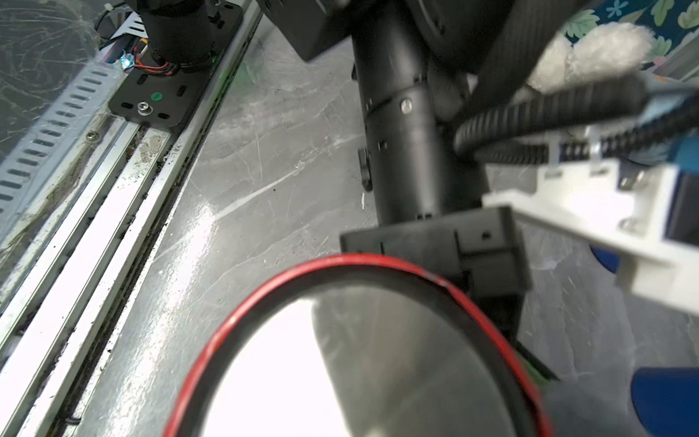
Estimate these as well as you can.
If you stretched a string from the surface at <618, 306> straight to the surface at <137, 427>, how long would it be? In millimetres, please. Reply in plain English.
They're about 462 millimeters apart.
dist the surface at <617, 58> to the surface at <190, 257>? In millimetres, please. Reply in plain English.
They're about 445 millimeters apart.
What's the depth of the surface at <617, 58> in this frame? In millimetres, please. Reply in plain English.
It's roughly 299 millimeters from the lens.
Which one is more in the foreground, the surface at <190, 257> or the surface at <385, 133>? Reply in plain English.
The surface at <385, 133>.
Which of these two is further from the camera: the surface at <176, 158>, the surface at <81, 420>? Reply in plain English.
The farther one is the surface at <176, 158>.
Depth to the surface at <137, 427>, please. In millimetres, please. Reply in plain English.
Its depth is about 213 millimeters.
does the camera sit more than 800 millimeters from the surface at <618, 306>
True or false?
False.
